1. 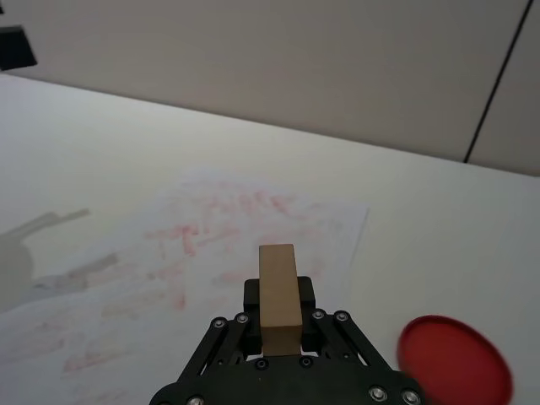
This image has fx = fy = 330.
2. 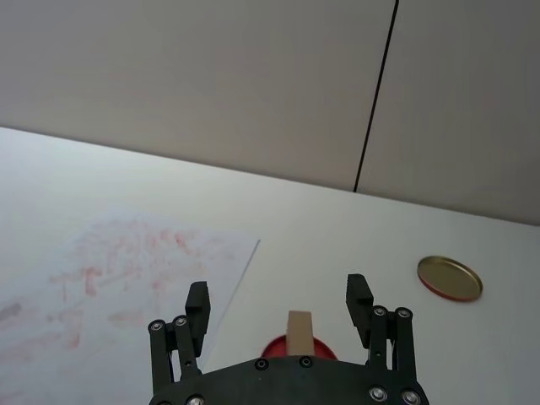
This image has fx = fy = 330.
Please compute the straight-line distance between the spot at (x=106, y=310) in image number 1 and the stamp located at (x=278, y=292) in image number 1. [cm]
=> 15.1 centimetres or so.
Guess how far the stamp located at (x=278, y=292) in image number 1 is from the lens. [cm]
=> It's 14.8 centimetres away.
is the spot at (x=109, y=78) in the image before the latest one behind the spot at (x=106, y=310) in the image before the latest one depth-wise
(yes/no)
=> Yes.
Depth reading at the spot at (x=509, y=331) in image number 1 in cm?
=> Depth: 23.7 centimetres.
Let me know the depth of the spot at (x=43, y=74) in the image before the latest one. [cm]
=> It's 66.5 centimetres away.
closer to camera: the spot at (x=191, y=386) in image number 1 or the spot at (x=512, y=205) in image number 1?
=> I'd say the spot at (x=191, y=386) in image number 1.
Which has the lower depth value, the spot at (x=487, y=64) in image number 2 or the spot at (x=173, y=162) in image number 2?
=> The spot at (x=487, y=64) in image number 2, I think.
